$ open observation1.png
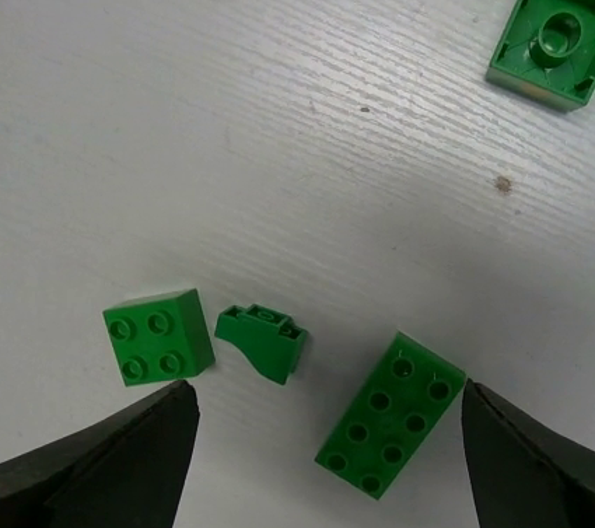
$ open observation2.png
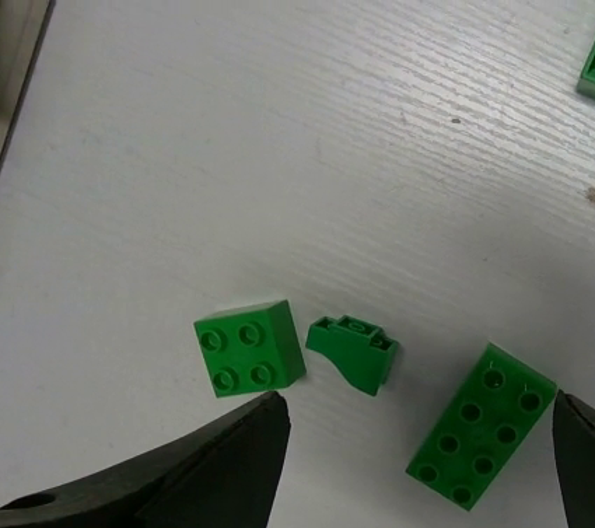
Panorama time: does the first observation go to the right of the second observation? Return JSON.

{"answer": "yes"}

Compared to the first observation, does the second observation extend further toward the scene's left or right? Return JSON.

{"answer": "left"}

